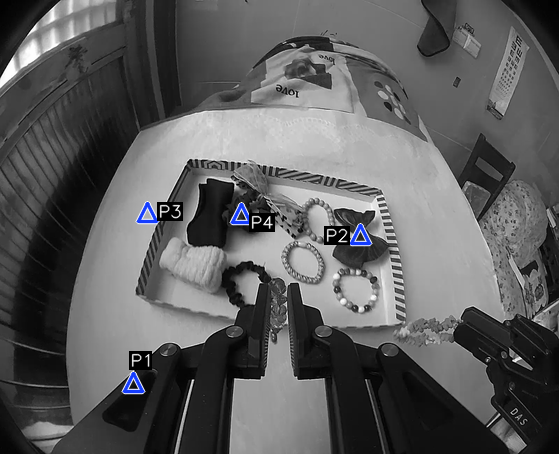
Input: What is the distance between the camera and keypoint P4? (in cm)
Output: 27.7 cm
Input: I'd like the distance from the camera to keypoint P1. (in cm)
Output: 4.7 cm
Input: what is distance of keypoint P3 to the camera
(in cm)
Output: 29.2 cm
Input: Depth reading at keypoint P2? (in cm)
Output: 30.2 cm
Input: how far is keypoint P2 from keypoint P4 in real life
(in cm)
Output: 17.3 cm
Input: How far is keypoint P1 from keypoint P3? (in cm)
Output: 30.4 cm
